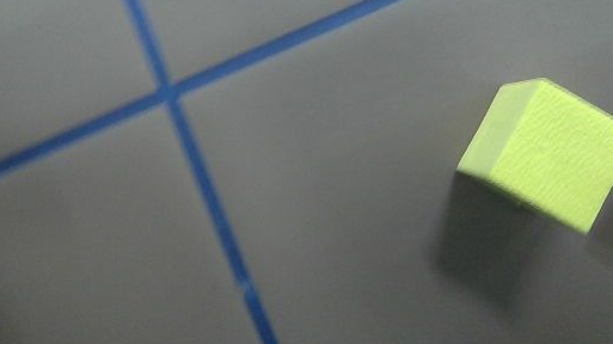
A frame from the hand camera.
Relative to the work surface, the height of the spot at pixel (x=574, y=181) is 6.2 cm.
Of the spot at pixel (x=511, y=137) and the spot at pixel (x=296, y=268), the spot at pixel (x=296, y=268) is lower.
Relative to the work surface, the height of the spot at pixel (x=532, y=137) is 6.1 cm.
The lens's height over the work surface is 36.3 cm.
